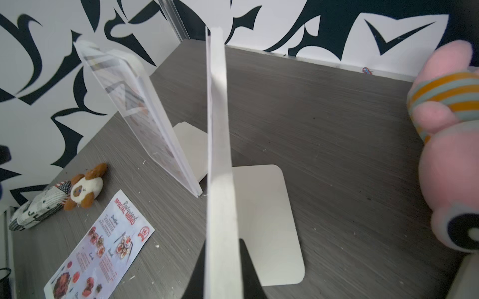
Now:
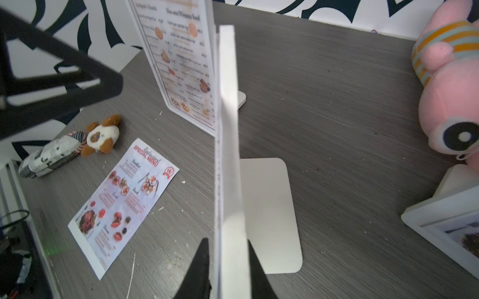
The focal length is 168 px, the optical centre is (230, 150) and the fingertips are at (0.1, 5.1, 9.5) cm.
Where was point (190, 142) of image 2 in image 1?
[168, 197]
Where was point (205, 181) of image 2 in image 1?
[179, 247]
